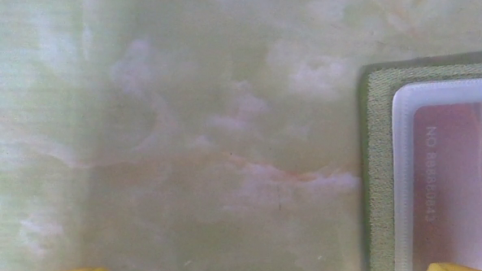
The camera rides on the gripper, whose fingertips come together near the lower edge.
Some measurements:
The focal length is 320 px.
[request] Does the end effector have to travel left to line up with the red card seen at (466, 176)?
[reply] Nope
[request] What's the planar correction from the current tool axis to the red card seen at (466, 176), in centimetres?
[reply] right by 6.2, up by 2.1
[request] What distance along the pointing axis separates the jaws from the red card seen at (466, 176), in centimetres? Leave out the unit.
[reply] 1.4
